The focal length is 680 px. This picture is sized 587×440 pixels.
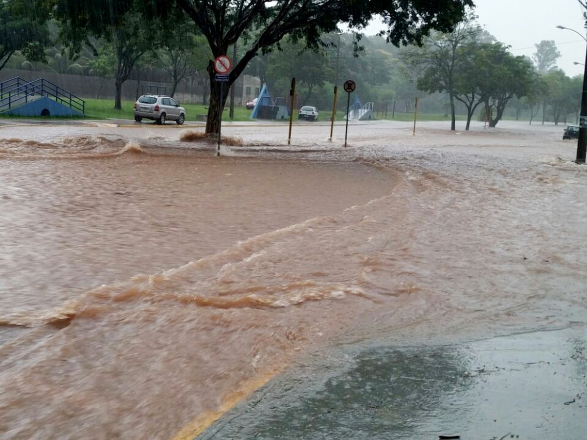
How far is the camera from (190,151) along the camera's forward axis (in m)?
20.3

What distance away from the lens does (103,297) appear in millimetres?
5855

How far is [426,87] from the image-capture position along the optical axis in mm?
58406

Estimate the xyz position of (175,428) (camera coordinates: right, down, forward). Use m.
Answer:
(-0.65, 1.15, 3.75)

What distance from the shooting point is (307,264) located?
24.2 ft

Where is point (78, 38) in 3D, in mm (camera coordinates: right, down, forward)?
(-9637, -8106, 30344)

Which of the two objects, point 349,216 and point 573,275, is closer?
point 573,275

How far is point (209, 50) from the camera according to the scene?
5306cm

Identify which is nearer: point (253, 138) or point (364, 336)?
point (364, 336)

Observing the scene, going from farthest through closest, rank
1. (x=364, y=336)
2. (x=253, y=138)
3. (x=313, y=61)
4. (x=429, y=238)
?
(x=313, y=61) > (x=253, y=138) > (x=429, y=238) > (x=364, y=336)

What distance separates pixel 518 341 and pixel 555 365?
1.94 ft

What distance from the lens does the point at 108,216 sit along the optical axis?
9.37 metres

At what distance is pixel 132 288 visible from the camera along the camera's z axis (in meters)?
6.10

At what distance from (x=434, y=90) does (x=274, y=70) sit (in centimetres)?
2162

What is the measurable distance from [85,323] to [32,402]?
1.36 meters

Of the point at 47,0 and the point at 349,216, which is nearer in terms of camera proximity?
the point at 349,216

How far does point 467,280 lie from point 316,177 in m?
8.67

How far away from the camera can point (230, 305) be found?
592cm

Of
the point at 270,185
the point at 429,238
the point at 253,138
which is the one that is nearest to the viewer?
the point at 429,238

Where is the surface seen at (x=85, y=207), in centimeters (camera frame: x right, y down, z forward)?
(-305, -18, 994)

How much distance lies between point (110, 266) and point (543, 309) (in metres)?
4.19

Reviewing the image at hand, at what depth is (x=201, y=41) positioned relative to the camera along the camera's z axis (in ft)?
161

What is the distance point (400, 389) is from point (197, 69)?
52054 mm
